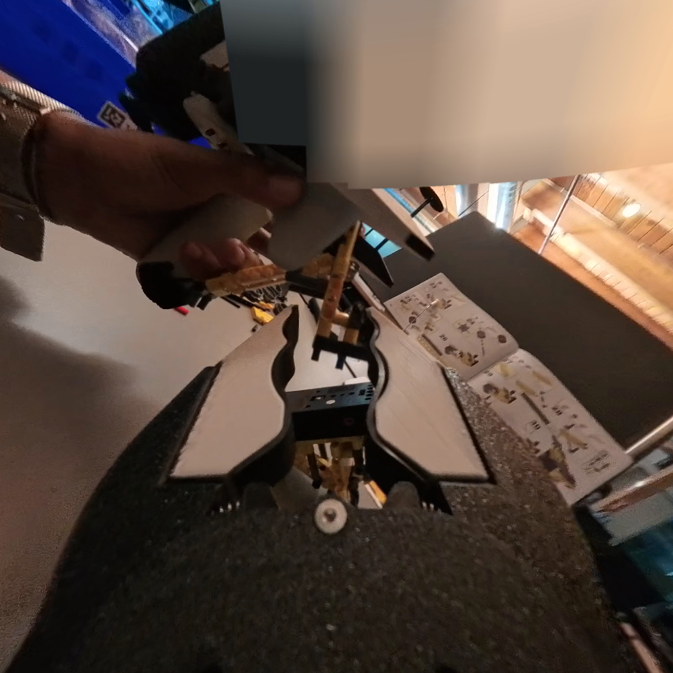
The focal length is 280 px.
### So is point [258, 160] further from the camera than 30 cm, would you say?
no

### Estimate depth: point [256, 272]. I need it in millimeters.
160 mm

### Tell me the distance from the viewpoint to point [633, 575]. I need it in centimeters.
259.1 cm

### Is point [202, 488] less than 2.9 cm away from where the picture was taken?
no

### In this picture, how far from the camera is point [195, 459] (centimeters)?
6.6 cm

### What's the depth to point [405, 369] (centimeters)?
9.3 cm

